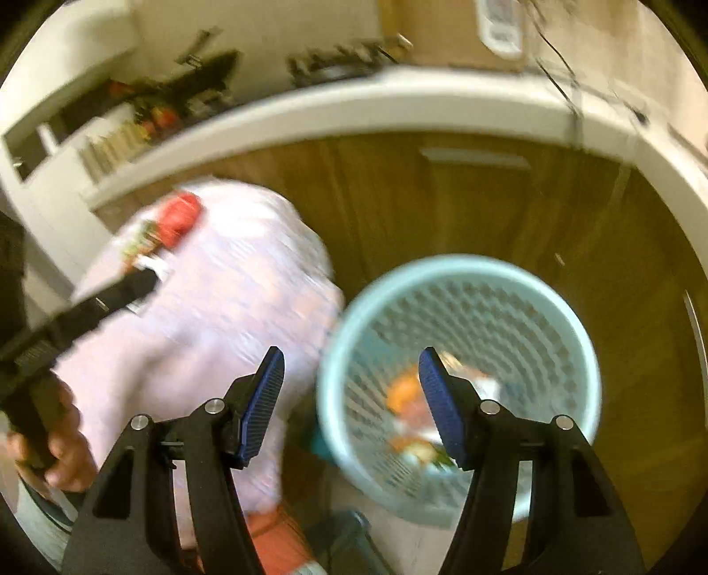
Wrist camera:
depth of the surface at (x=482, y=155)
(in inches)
It's about 11.5in away.
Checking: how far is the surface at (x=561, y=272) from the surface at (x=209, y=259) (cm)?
Estimated: 56.5cm.
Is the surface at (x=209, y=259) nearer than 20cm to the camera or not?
no
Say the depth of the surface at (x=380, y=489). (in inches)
The surface at (x=380, y=489) sits about 6.6in away.
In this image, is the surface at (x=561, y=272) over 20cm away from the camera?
yes
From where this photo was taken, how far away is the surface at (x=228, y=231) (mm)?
Around 314mm.
